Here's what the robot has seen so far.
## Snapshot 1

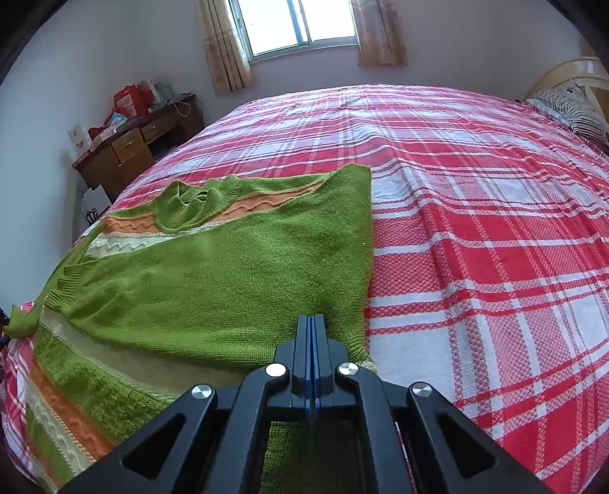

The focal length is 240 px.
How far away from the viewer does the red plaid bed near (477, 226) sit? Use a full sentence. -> The camera sees the red plaid bed near (477, 226) at a depth of 14.2 centimeters.
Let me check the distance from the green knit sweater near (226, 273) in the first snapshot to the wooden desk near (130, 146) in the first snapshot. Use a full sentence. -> Going straight from the green knit sweater near (226, 273) in the first snapshot to the wooden desk near (130, 146) in the first snapshot covers 162.3 centimeters.
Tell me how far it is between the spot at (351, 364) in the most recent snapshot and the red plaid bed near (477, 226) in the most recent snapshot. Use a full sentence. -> Measured in 3D, the distance from the spot at (351, 364) in the most recent snapshot to the red plaid bed near (477, 226) in the most recent snapshot is 14.1 centimeters.
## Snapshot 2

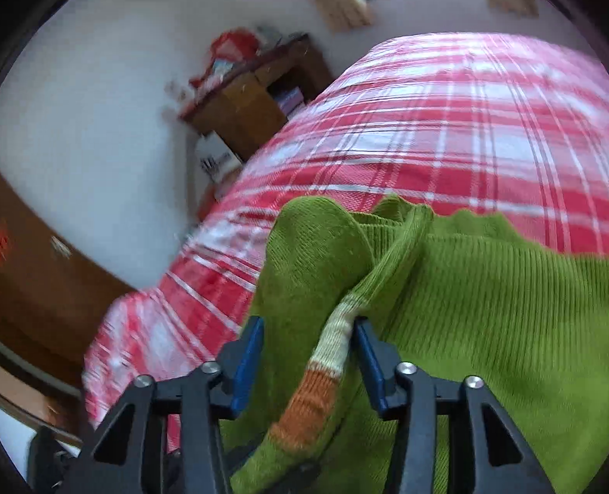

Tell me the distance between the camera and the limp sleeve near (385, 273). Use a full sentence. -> The limp sleeve near (385, 273) is at a depth of 10.8 centimeters.
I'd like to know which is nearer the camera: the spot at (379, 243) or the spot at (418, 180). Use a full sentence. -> Of the two, the spot at (379, 243) and the spot at (418, 180), the one nearest the camera is the spot at (379, 243).
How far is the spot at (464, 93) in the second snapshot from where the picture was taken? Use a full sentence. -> The camera sees the spot at (464, 93) in the second snapshot at a depth of 21.6 centimeters.
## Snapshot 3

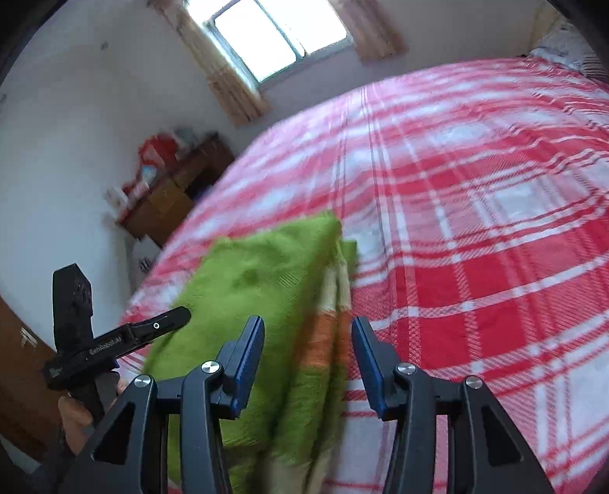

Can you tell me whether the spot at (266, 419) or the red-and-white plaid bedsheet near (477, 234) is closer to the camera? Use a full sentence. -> Comparing how far the spot at (266, 419) and the red-and-white plaid bedsheet near (477, 234) are from the camera, the nearer is the spot at (266, 419).
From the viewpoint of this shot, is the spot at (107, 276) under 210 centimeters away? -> Yep.
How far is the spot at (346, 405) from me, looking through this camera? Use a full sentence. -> Seen from the camera, the spot at (346, 405) lies at a depth of 11.1 centimeters.
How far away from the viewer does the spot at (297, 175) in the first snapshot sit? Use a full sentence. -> The spot at (297, 175) in the first snapshot has a depth from the camera of 24.1 centimeters.
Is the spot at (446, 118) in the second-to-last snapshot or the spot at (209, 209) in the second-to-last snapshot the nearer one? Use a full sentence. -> Between the spot at (446, 118) in the second-to-last snapshot and the spot at (209, 209) in the second-to-last snapshot, the one more in the foreground is the spot at (446, 118) in the second-to-last snapshot.
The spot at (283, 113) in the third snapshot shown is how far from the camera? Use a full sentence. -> The z-distance from the camera to the spot at (283, 113) in the third snapshot shown is 174.7 centimeters.
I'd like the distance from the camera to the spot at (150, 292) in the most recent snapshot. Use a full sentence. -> The picture puts the spot at (150, 292) in the most recent snapshot at a depth of 38.1 centimeters.
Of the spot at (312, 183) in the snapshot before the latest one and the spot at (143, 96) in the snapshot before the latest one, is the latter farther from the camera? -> Yep.
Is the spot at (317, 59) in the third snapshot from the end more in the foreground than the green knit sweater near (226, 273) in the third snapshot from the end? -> Nope.
